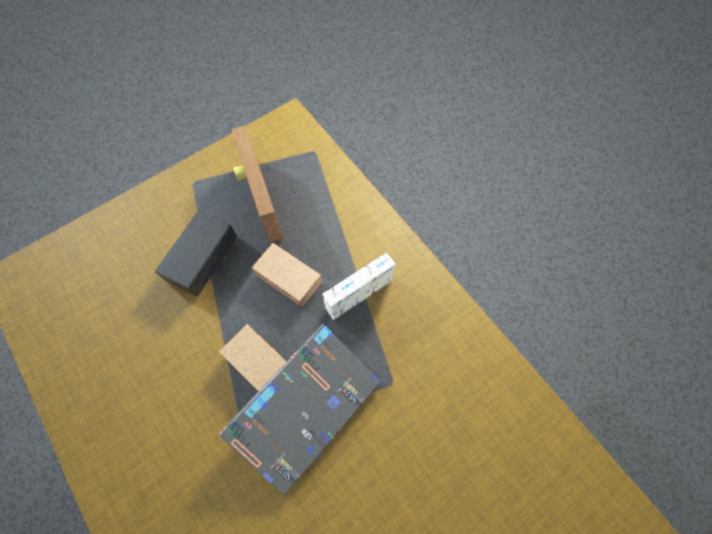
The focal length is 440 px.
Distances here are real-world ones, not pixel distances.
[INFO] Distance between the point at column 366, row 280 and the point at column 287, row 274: 118 millimetres
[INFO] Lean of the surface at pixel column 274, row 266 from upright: 90°
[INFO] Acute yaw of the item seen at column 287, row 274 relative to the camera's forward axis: 55°
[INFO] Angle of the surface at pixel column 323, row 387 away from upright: 67°
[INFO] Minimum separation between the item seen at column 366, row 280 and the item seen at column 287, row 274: 29 millimetres
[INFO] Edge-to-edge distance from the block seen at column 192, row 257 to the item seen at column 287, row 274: 59 millimetres
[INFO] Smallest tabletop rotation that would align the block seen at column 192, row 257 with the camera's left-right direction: 64°
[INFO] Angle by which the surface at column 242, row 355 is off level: 0°
